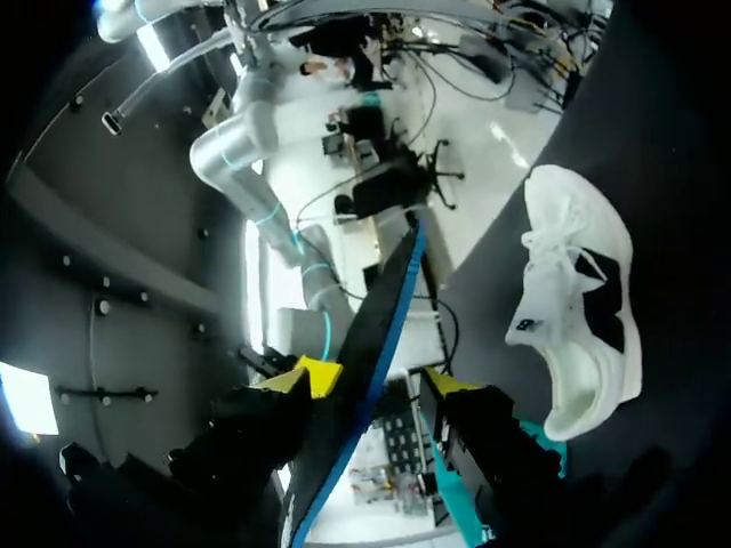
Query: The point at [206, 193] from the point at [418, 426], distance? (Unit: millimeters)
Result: ~4662 millimeters
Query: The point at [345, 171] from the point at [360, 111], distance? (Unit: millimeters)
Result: ~1377 millimeters
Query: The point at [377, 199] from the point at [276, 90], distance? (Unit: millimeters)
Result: ~1453 millimeters
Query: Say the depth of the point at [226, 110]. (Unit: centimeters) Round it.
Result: ~267 centimeters
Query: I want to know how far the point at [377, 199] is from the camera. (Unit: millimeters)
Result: ~1877 millimeters
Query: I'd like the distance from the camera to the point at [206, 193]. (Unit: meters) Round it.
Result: ~3.27 meters
